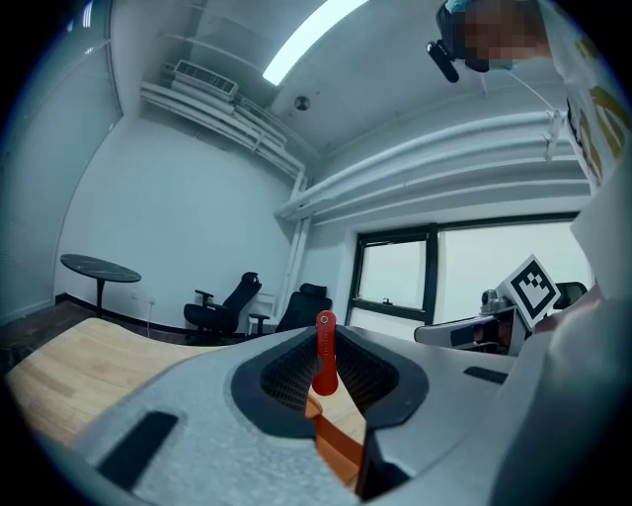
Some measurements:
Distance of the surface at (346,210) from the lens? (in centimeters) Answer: 189.9 cm
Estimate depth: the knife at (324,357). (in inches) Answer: 3.3 in
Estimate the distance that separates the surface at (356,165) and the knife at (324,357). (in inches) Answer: 54.2 in
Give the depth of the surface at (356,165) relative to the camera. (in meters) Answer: 1.150 m
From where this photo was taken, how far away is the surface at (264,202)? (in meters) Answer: 2.176 m
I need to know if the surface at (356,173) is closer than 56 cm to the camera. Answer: no
